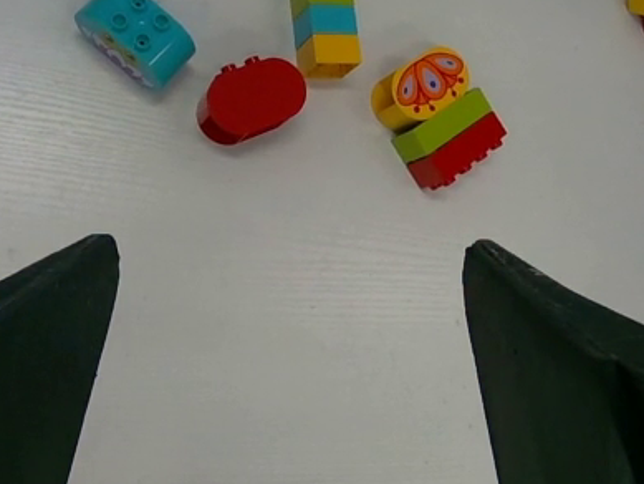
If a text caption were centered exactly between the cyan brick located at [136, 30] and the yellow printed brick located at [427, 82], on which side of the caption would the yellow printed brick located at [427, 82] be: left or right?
right
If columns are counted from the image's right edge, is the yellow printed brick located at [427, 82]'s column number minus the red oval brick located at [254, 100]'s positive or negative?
negative
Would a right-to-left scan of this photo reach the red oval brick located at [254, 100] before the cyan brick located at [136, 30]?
yes
